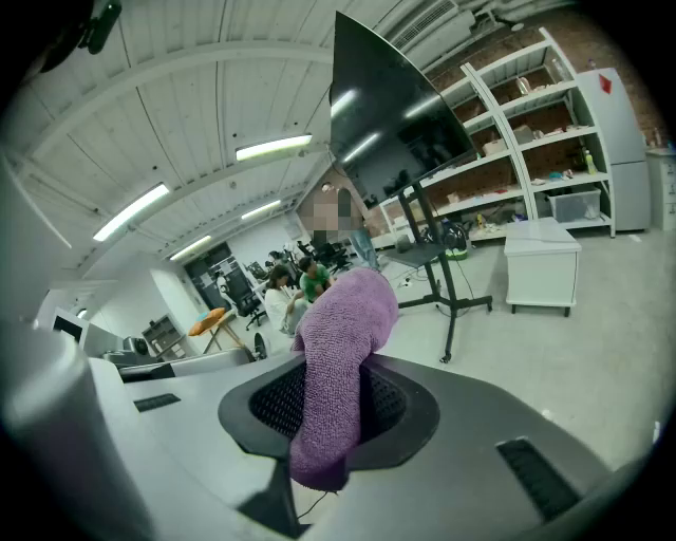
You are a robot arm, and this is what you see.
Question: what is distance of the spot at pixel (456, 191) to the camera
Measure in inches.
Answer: 78.3 inches.

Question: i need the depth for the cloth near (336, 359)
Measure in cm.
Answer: It's about 7.9 centimeters away.

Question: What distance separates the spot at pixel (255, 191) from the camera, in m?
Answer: Roughly 3.718 meters.

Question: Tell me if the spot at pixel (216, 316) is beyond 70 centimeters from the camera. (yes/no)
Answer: Yes.

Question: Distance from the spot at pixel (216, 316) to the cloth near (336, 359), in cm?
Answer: Roughly 227.3 centimeters.

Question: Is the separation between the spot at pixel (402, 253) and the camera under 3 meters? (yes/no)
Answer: Yes.

